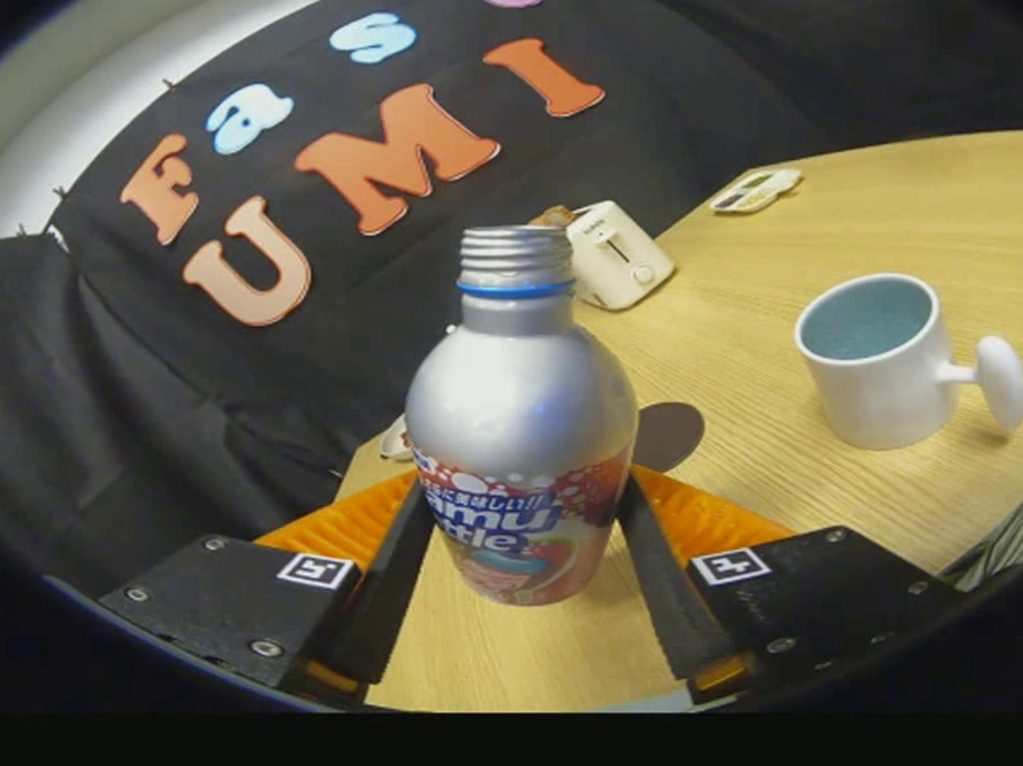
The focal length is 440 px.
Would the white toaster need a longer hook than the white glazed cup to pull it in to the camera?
Yes
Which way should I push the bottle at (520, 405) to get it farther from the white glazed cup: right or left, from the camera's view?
Left
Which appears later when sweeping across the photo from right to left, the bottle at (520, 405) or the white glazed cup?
The bottle
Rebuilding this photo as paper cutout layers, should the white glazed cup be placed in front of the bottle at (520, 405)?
No
